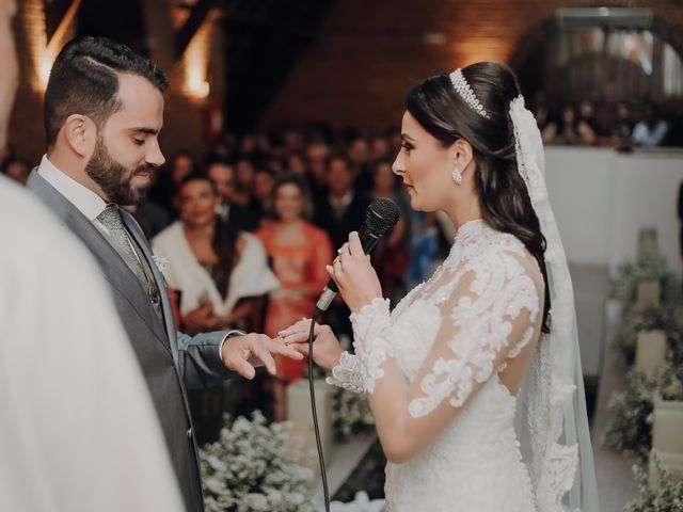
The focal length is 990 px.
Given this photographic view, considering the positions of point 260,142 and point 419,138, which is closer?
point 419,138

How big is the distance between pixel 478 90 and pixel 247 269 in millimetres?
3290

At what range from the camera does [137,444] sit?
0.76 meters

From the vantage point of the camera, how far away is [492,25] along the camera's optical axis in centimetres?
1623

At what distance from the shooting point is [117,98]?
2.08 metres

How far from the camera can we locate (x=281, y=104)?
17.1 metres

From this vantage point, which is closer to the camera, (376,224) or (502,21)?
(376,224)

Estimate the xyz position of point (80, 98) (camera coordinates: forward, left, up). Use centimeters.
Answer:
(206, 54, 33)

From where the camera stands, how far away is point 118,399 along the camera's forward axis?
0.75m

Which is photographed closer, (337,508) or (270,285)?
(337,508)

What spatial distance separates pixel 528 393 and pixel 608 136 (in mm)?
12872

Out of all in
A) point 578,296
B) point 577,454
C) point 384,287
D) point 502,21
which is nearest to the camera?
point 577,454

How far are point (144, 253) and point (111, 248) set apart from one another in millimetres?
164

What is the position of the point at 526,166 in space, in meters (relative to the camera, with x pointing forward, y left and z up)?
(2.16, -0.40, 0.19)

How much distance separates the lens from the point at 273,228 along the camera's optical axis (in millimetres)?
5828

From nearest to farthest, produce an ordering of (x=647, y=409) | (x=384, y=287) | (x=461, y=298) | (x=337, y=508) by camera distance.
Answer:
1. (x=461, y=298)
2. (x=337, y=508)
3. (x=647, y=409)
4. (x=384, y=287)

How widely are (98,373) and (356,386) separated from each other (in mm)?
1678

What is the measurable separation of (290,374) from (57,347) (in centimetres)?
489

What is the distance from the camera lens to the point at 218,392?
5250 millimetres

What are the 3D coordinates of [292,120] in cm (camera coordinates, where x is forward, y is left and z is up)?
(1705, 83, 234)

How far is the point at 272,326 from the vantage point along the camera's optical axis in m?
5.53

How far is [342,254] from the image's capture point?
2.12m

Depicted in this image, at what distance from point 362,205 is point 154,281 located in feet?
16.7
